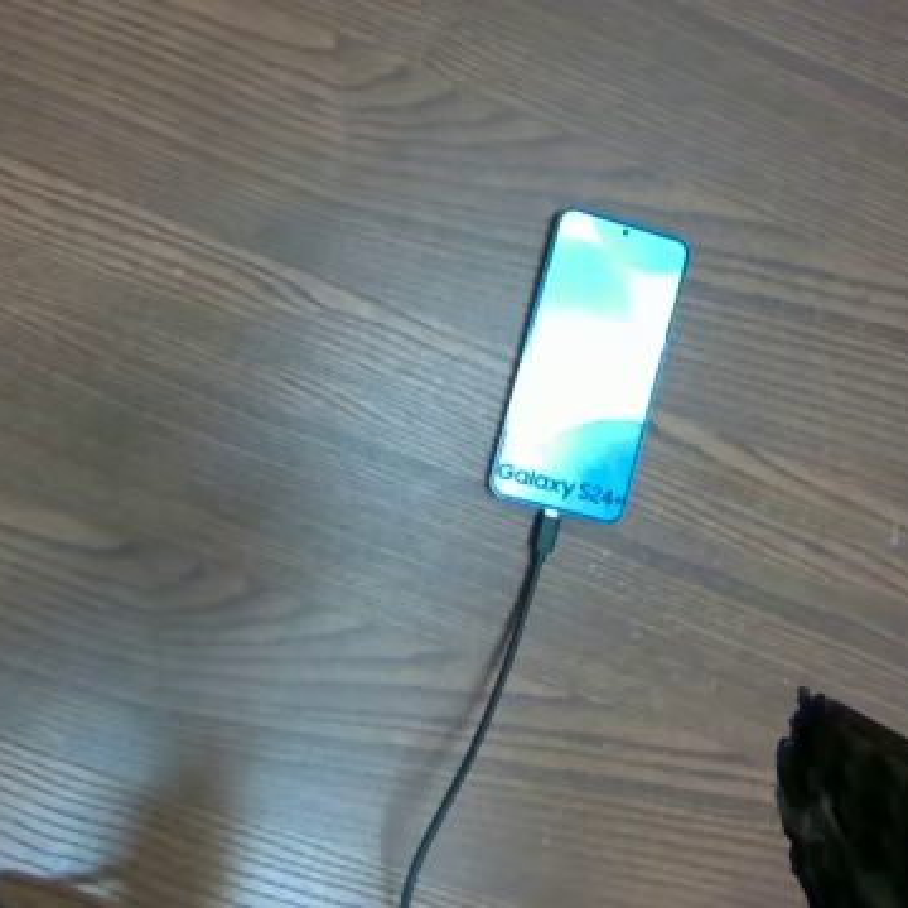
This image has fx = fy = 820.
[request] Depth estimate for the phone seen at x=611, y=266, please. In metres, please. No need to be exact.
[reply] 0.43
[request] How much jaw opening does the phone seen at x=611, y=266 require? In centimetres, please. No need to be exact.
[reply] 7
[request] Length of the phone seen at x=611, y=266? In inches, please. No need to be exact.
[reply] 6
